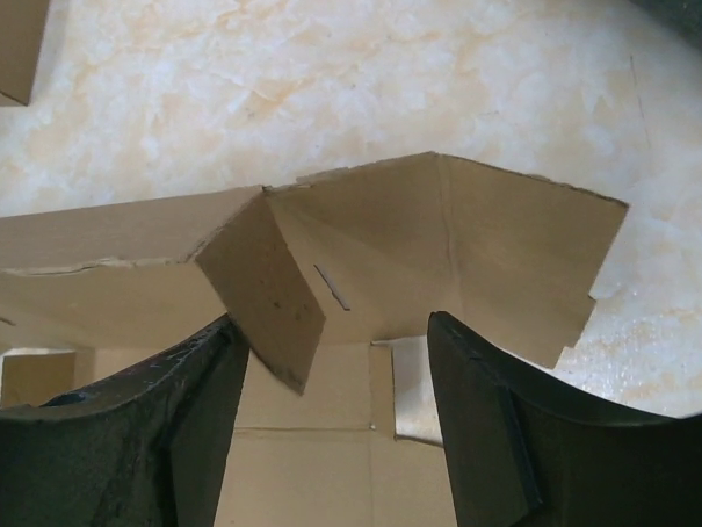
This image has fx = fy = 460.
From the viewpoint of this photo, pixel (287, 402) is 33 cm away.
Of the two, pixel (183, 413) and pixel (398, 92), the farther is pixel (398, 92).
The distance from the camera to pixel (341, 154) is 34 cm.
